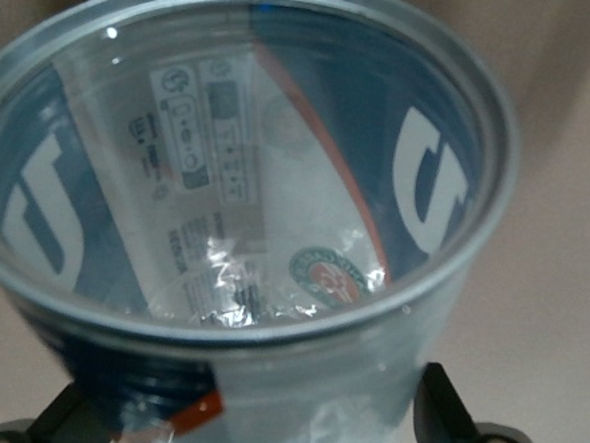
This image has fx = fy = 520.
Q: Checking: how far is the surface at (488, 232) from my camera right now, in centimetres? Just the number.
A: 15.1
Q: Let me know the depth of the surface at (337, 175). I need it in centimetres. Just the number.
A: 13.4
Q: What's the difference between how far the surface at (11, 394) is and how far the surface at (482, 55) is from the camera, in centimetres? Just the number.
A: 9.7
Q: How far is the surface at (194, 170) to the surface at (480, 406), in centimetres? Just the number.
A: 22.4
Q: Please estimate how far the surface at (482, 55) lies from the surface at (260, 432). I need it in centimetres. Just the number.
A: 9.4
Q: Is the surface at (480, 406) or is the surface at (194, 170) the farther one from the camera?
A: surface at (480, 406)
